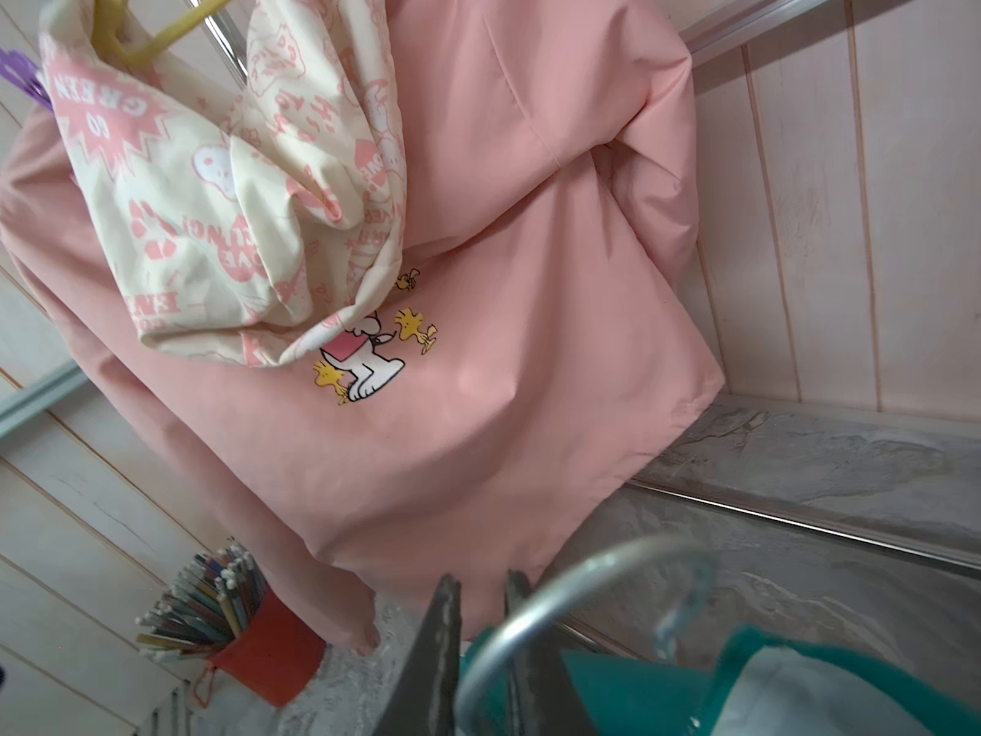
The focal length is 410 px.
What's the sideways correction so the jaws line up with the pink jacket?
Options: right 3.2 cm | left 3.2 cm
right 3.2 cm
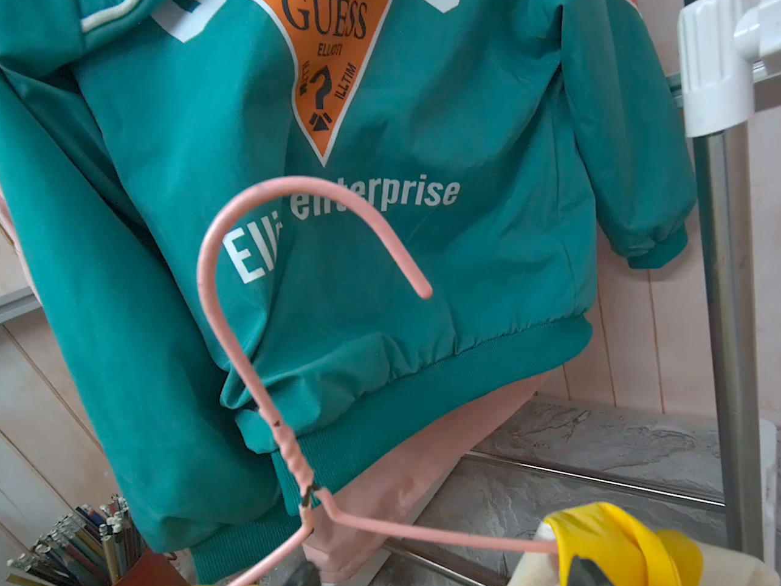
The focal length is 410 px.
What's the sideways correction so the jaws line up with the teal jacket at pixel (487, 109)?
Options: right 2.4 cm | left 2.4 cm
right 2.4 cm
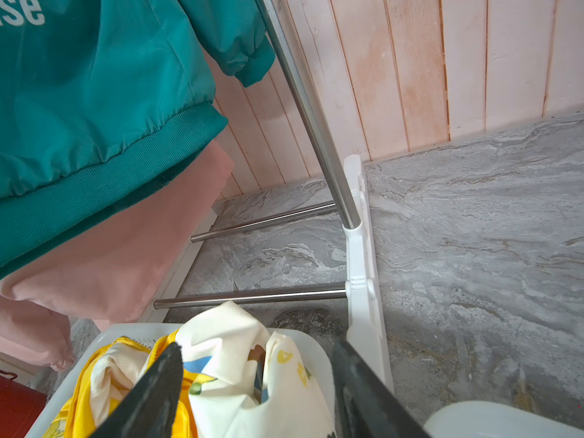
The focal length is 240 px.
What's the sideways correction so the jaws line up with the teal cloth jacket?
Options: left 19.4 cm | right 19.4 cm
left 19.4 cm
